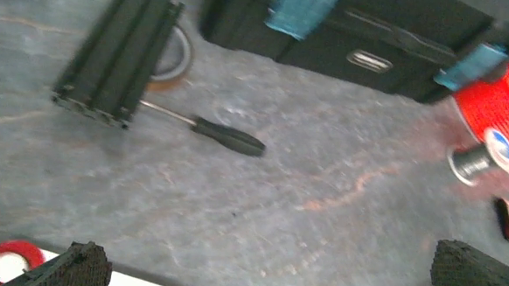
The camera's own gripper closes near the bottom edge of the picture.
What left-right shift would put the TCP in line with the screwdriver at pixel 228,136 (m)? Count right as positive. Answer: -0.046
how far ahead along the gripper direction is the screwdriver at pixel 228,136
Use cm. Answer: 24.4
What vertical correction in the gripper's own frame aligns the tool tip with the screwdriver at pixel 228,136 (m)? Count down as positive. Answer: 0.059
